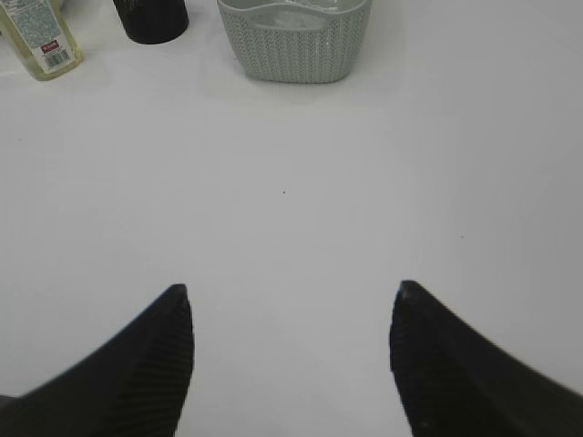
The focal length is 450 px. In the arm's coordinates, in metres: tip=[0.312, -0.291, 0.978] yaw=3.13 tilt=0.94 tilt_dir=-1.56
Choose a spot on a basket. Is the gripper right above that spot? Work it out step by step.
Basket: at (296, 41)
Where the gripper would land: (296, 392)
Error right in the image ≈ 0.007 m
Error up in the image ≈ 0.305 m
Image right, in the arm's axes = (cos(yaw), sin(yaw)) = (cos(3.13), sin(3.13)) = (-1.000, 0.012)
Image up, in the arm's axes = (-sin(yaw), cos(yaw)) = (-0.012, -1.000)
Move = error right × image right + error up × image up = 0.007 × (-1.000, 0.012) + 0.305 × (-0.012, -1.000) = (-0.011, -0.305) m
Goal = tip + move = (0.312, -0.291) + (-0.011, -0.305) = (0.301, -0.596) m
Distance to move = √((-0.011)² + (-0.305)²) = 0.305 m
Lined up (within 0.02 m)? 0.305 ≥ 0.02, so no
